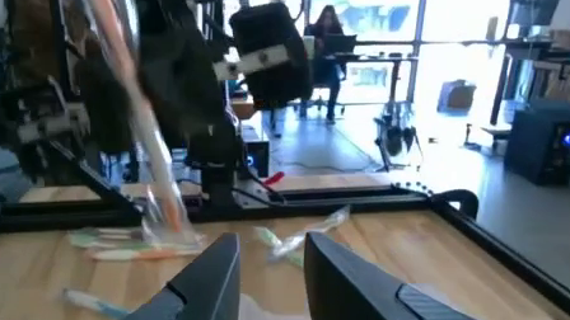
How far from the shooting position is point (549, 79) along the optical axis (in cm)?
344.5

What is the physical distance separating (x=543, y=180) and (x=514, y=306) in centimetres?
311.4

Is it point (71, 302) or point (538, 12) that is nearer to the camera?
point (71, 302)

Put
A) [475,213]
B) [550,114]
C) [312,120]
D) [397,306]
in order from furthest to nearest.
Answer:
[312,120], [550,114], [475,213], [397,306]

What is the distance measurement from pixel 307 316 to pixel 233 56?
0.307 meters

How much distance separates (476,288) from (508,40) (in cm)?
389.8

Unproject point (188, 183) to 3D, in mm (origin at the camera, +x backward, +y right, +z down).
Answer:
(-767, -182, 44)

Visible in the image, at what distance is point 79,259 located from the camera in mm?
535

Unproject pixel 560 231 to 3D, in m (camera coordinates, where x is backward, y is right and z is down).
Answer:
(-2.472, 1.539, 0.409)

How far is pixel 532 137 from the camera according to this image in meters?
3.243

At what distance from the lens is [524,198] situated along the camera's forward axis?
2.929 metres

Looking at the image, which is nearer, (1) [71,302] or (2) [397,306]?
(2) [397,306]

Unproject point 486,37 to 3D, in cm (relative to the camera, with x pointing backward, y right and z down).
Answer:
(-420.0, 189.1, -115.6)

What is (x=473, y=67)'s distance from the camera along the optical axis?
4.326 m

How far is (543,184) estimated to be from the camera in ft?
10.439

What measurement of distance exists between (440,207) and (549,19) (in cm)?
369.2

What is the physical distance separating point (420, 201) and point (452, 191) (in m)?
0.054

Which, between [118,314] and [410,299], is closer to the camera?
[410,299]

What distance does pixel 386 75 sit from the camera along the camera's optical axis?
14.008ft

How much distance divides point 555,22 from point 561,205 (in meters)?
1.854

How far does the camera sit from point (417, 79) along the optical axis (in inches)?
169.44

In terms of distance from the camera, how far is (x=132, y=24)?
0.244 metres

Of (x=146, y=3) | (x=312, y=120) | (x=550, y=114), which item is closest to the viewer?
(x=146, y=3)
